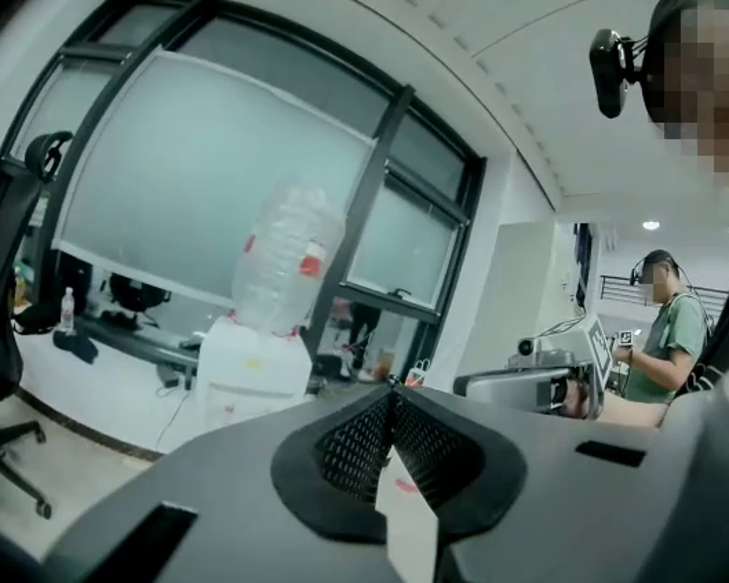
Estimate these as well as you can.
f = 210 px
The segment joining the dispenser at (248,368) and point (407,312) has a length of 1.10 m.
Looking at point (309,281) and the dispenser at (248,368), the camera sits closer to the dispenser at (248,368).
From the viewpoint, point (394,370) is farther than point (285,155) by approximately 0.72 m.
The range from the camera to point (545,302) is 0.95 m.
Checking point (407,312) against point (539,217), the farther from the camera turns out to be point (539,217).
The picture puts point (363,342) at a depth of 1.61 m.
